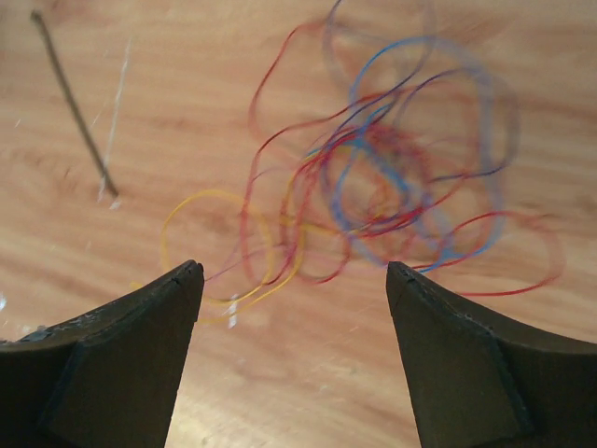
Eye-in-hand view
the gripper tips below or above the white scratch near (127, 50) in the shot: below
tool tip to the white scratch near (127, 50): 33.7 cm
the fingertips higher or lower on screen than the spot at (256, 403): higher
